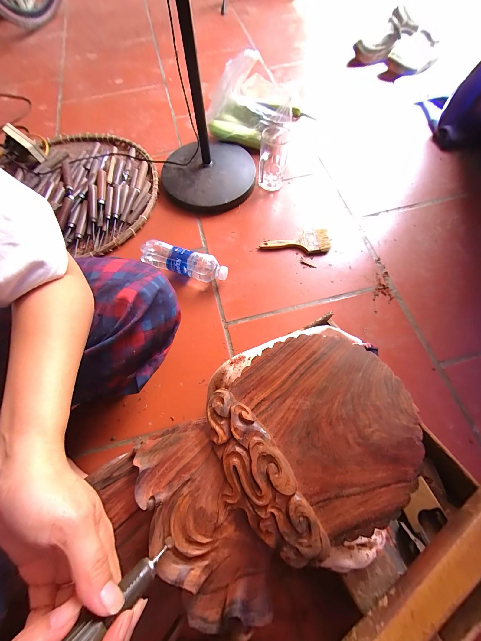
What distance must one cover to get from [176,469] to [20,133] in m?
1.034

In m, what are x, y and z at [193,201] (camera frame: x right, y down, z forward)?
(-0.128, -0.326, 0.628)

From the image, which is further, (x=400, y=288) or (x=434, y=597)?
(x=400, y=288)

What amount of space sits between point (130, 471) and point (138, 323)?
17.9cm

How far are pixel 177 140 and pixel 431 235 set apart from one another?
84.4 cm

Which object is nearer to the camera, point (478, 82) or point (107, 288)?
point (107, 288)

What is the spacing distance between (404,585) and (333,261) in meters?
0.549

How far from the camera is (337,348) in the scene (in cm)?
23.7

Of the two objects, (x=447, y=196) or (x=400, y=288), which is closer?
(x=400, y=288)

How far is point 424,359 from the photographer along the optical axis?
0.486 meters

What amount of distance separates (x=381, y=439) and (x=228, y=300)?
403 millimetres

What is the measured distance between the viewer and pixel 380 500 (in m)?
0.193

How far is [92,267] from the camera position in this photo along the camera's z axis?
1.111 feet

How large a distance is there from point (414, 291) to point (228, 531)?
598 mm

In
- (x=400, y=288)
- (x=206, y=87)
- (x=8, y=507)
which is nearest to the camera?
(x=8, y=507)

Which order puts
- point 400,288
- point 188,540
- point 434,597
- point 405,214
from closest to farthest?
point 188,540 → point 434,597 → point 400,288 → point 405,214

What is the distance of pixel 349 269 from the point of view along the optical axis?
0.574 m

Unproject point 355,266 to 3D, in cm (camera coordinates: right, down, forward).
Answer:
(28.9, -13.5, 57.6)

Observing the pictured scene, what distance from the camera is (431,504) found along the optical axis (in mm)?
321

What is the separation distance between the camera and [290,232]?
61.6 centimetres

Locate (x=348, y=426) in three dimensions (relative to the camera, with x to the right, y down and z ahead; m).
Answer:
(0.099, 0.098, 0.211)

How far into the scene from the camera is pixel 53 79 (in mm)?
985

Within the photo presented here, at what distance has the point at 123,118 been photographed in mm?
860
